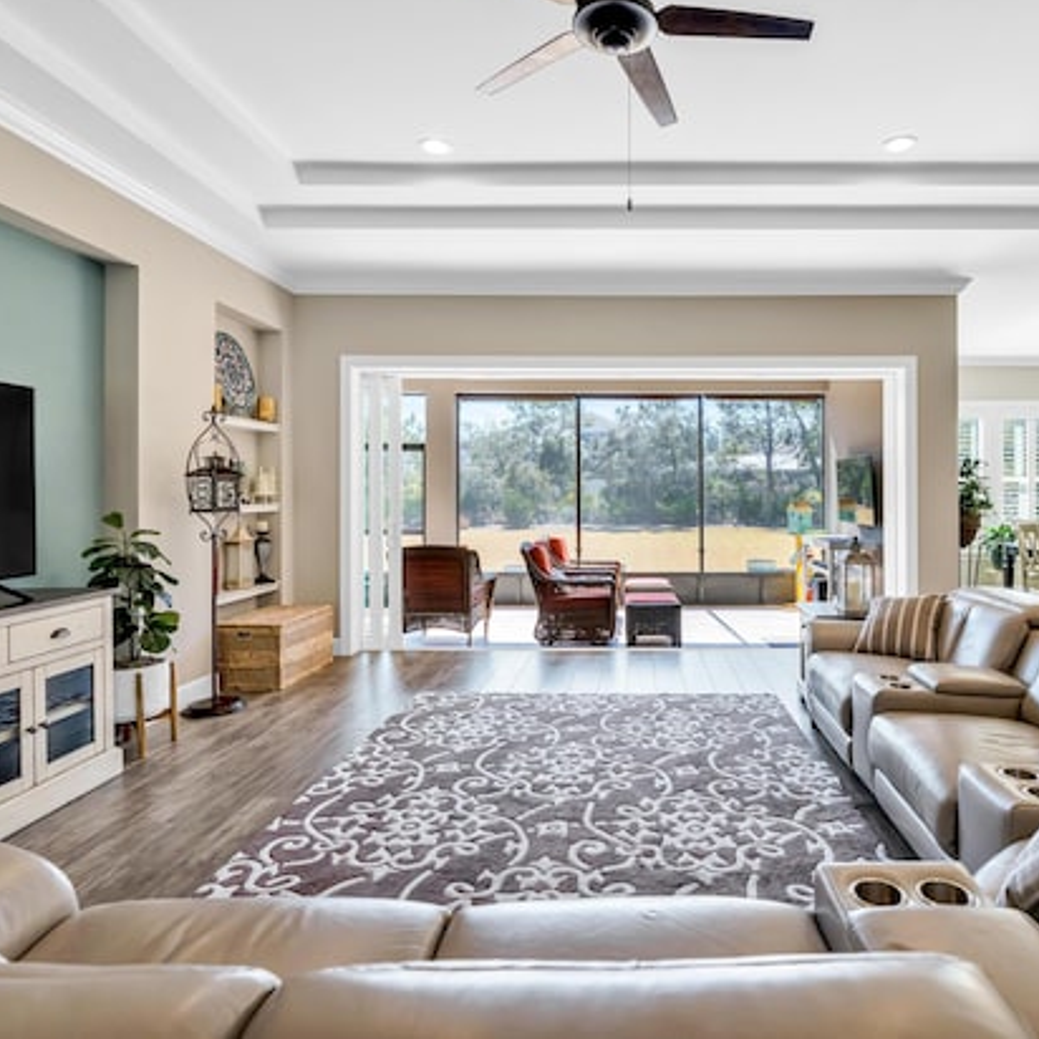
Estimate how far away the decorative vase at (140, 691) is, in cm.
352.5
